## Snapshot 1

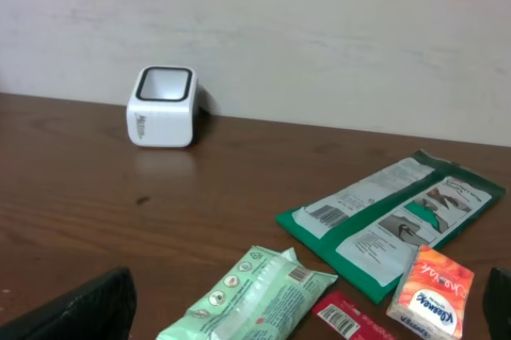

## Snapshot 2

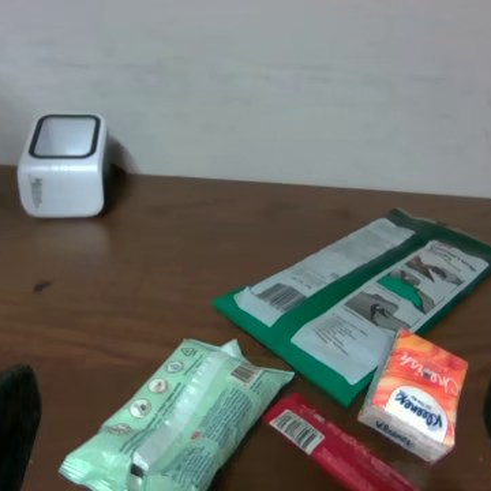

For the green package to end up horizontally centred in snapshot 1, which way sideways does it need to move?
Left.
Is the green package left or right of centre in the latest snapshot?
Right.
